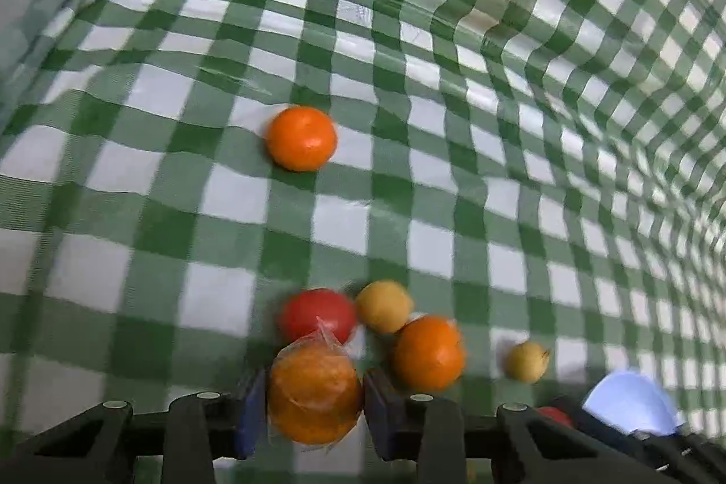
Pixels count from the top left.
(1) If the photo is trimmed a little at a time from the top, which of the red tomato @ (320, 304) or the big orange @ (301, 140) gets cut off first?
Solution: The big orange
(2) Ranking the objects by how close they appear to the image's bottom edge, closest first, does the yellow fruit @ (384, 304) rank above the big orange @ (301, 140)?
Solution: Yes
